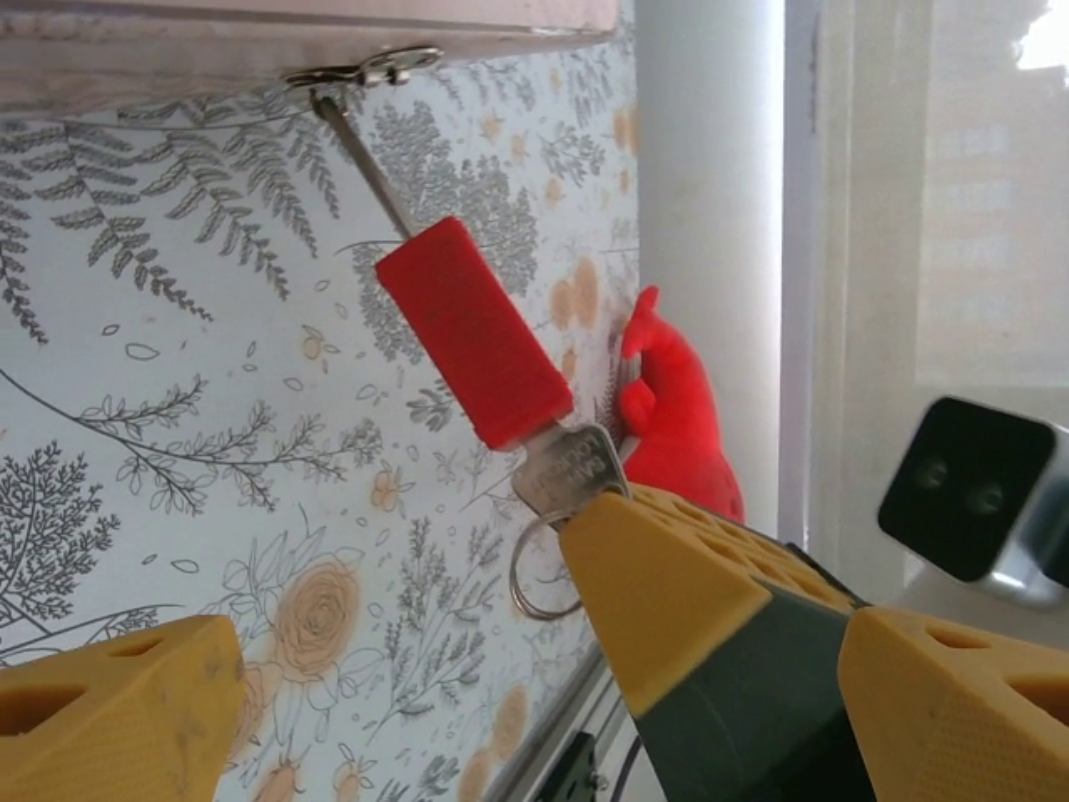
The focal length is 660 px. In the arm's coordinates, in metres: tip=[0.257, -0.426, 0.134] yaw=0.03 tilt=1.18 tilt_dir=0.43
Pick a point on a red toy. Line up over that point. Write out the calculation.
Red toy: pixel (670, 405)
Where the gripper would land: (39, 551)
Offset right in the picture ≈ 0.401 m
Offset up in the picture ≈ 0.002 m
Picture right, in the arm's axes = (cos(yaw), sin(yaw)) = (cos(0.03), sin(0.03)) = (1.000, 0.030)
Picture up, in the arm's axes = (-sin(yaw), cos(yaw)) = (-0.030, 1.000)
Move = offset right × picture right + offset up × picture up = 0.401 × (1.000, 0.030) + 0.002 × (-0.030, 1.000) = (0.401, 0.014) m
Goal = tip + move = (0.257, -0.426) + (0.401, 0.014) = (0.658, -0.412) m
Length of the move = √(0.401² + 0.014²) = 0.401 m
Lined up already (within 0.02 m)? 0.401 ≥ 0.02, so no
